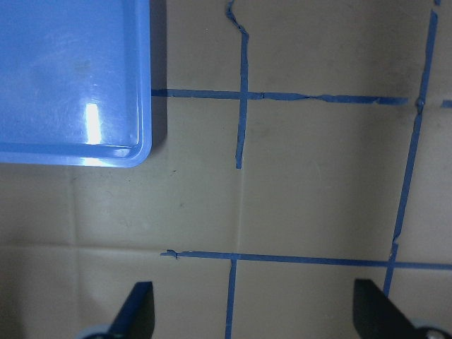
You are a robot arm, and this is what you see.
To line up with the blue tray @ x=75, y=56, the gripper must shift left.
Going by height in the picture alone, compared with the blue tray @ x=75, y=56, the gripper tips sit lower.
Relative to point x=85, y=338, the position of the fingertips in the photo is higher.
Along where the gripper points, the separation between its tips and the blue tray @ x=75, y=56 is 29 centimeters.
